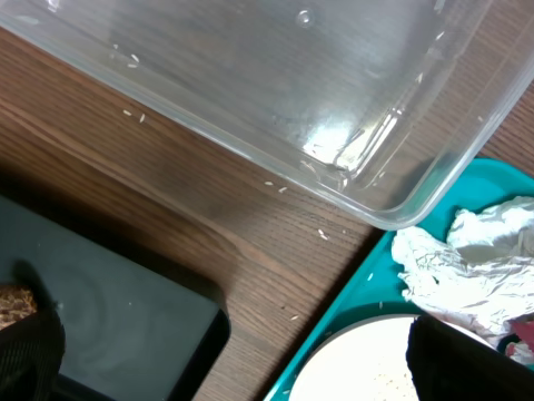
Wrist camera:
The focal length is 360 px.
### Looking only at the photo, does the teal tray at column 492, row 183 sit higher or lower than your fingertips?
higher

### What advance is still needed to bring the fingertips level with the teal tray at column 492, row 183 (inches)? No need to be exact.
7

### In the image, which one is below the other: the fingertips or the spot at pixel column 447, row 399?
the spot at pixel column 447, row 399

